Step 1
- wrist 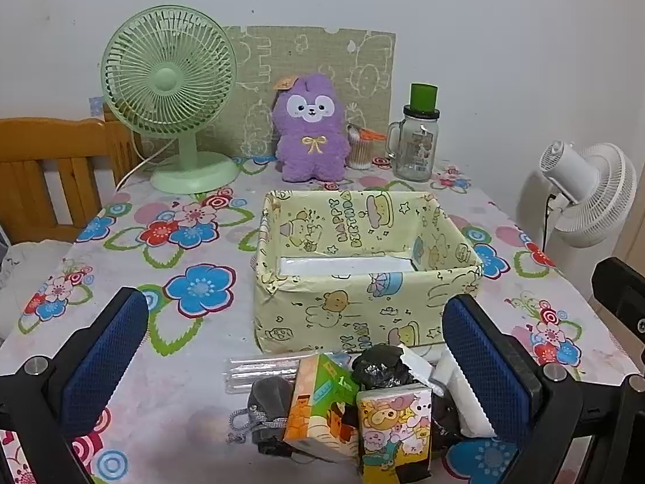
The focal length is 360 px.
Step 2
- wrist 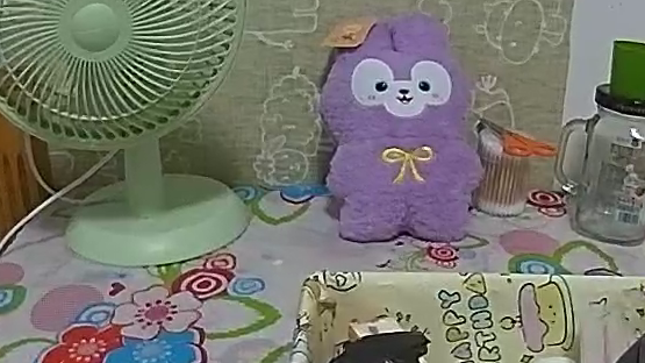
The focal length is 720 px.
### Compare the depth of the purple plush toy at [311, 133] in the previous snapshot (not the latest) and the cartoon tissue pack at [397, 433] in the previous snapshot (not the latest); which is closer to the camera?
The cartoon tissue pack.

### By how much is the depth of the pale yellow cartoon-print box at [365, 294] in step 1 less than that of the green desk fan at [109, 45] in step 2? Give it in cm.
18.9 centimetres.

